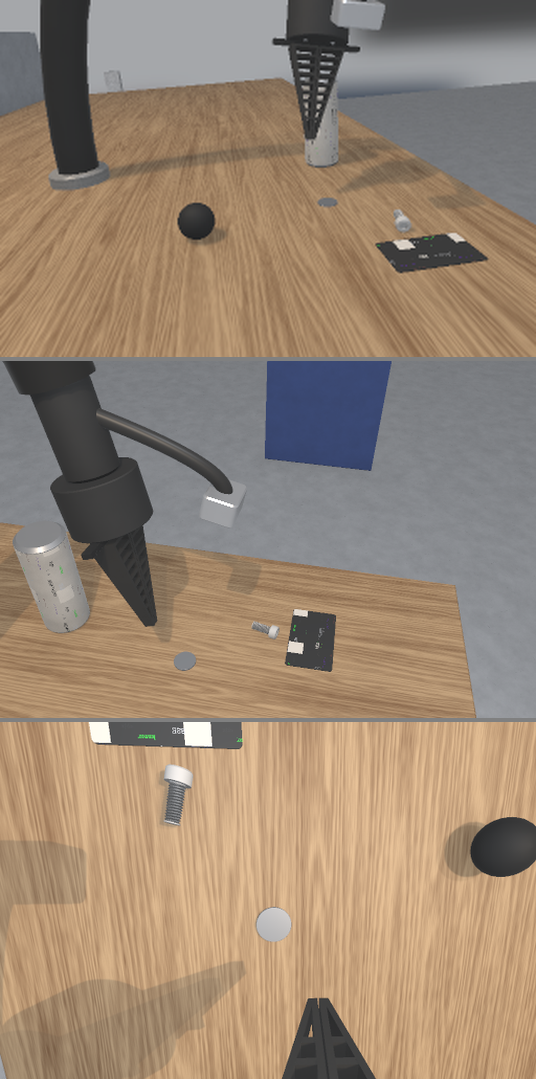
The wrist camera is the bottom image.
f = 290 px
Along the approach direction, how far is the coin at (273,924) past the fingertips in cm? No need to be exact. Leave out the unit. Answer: 8
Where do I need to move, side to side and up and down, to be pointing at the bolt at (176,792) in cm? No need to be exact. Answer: left 8 / up 9
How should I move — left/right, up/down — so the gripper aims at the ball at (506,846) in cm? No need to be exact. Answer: right 12 / up 6
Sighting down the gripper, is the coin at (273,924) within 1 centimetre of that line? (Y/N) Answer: N
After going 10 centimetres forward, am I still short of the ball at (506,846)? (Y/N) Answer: N
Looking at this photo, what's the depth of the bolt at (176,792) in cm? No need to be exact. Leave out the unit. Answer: 17
